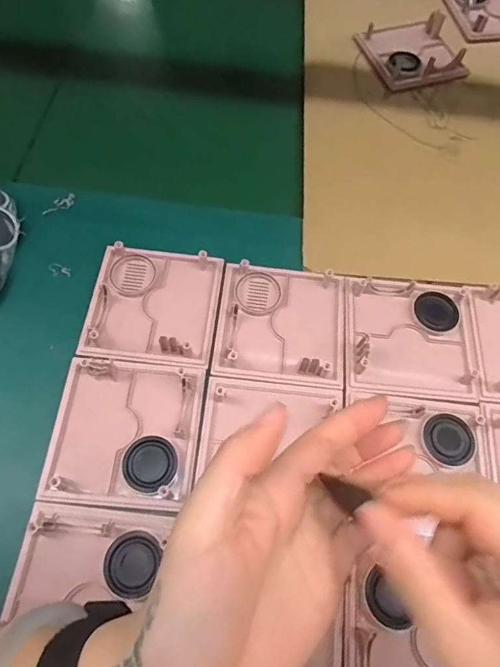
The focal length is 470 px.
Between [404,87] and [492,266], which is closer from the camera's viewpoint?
[492,266]

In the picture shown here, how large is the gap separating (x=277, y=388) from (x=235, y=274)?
0.365ft

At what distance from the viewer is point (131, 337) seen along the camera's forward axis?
39.2 cm

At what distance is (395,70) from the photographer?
539 millimetres

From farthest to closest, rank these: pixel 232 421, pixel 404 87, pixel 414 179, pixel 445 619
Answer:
pixel 404 87, pixel 414 179, pixel 232 421, pixel 445 619

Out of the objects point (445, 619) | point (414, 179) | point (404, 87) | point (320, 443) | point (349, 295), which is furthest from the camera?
point (404, 87)

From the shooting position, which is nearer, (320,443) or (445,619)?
(445,619)

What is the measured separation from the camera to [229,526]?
16.9cm

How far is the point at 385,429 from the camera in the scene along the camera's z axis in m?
0.245

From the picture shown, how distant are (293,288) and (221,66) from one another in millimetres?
346

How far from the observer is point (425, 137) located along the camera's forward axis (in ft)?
1.664

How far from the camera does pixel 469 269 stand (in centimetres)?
44.5

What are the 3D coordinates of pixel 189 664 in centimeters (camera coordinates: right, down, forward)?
(-2.0, 10.7, 15.7)

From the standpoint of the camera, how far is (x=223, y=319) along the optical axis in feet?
1.312

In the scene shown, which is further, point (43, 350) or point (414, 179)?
point (414, 179)

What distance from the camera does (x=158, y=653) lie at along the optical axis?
158 millimetres

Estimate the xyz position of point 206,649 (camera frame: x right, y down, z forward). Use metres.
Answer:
(-0.014, 0.103, 0.158)

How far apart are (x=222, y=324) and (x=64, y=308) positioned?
0.141 meters

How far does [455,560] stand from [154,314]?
285 mm

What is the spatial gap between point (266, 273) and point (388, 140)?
0.223 metres

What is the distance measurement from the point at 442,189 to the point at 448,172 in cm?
2.7

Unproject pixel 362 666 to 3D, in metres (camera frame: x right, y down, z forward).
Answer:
(0.071, 0.210, 0.306)

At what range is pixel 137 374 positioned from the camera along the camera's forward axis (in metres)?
0.376
